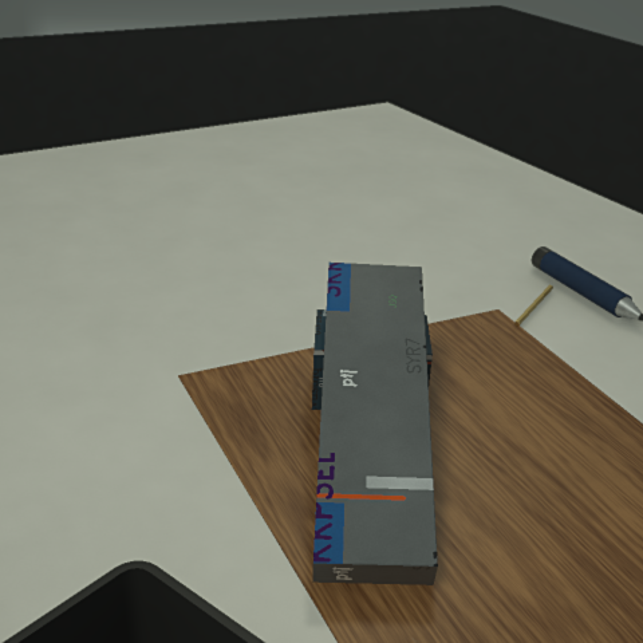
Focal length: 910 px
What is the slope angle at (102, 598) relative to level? Roughly 90 deg.
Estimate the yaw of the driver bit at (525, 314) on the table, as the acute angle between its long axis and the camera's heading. Roughly 31 deg.
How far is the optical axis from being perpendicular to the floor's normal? Roughly 29 deg.
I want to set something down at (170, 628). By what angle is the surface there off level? Roughly 90 deg.
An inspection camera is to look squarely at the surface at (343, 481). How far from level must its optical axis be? Roughly 73 deg.
